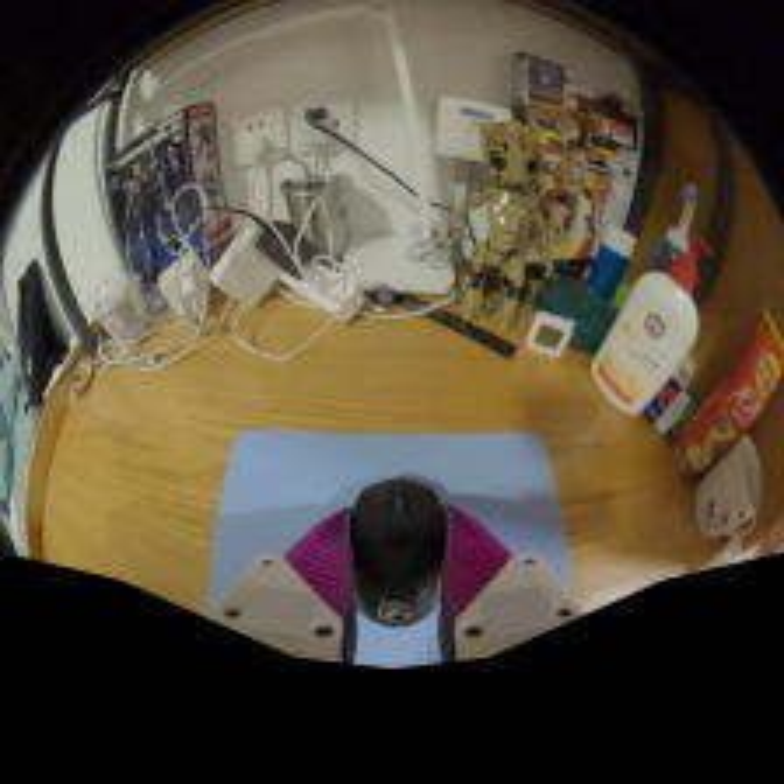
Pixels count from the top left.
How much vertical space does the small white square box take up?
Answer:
1.7 inches
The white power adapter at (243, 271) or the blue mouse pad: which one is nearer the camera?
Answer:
the blue mouse pad
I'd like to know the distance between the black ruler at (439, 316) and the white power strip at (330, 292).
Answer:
4.8 inches
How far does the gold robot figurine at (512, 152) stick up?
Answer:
8.1 inches
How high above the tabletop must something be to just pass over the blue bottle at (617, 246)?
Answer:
5.2 inches
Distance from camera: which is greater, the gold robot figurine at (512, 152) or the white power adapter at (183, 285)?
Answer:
the white power adapter
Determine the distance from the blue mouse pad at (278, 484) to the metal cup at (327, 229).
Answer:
11.6 inches
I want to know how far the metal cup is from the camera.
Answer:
13.1 inches
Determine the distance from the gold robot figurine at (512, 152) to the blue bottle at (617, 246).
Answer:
7.6 inches
